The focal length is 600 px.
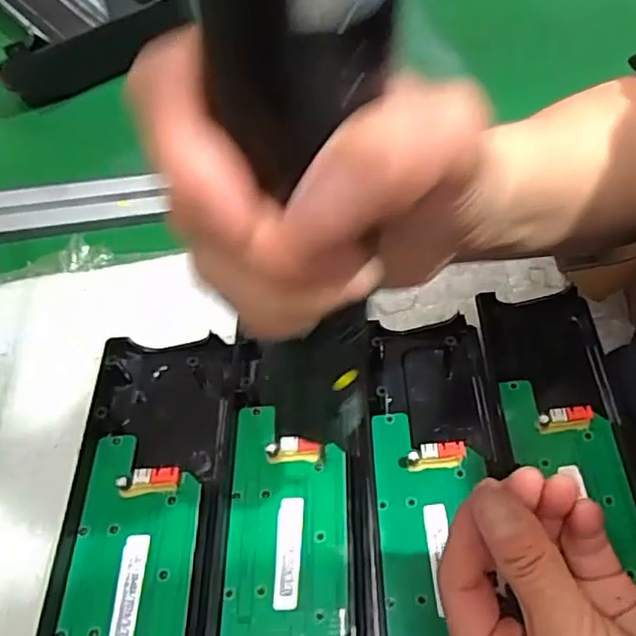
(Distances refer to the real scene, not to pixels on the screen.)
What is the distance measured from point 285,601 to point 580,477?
0.493ft

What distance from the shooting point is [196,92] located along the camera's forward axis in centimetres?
13.2

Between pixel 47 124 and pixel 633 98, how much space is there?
437 millimetres

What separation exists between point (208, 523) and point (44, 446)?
0.343ft

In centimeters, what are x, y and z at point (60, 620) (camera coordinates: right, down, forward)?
(-10.8, 13.2, 27.5)

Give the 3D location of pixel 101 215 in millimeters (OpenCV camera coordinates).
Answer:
(-142, -68, 440)

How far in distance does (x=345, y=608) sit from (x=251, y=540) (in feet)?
0.17

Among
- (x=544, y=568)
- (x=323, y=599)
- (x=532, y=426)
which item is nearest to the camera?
(x=544, y=568)

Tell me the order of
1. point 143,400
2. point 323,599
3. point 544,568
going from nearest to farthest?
point 544,568 → point 323,599 → point 143,400

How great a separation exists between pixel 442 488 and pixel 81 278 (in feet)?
0.85

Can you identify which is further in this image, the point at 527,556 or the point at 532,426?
the point at 532,426

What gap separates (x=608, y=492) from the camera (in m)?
0.27

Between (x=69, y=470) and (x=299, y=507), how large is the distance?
4.91 inches

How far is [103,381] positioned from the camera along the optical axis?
1.137ft

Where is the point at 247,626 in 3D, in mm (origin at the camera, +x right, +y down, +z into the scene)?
(-27, 133, 260)

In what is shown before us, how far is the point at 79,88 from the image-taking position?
0.52 metres

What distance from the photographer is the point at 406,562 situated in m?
0.27

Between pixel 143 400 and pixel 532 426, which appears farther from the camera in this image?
pixel 143 400

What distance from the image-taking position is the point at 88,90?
0.52m

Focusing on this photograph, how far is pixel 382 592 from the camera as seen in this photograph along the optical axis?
0.862 feet

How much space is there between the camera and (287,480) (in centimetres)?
29.8

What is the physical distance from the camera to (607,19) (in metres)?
1.01
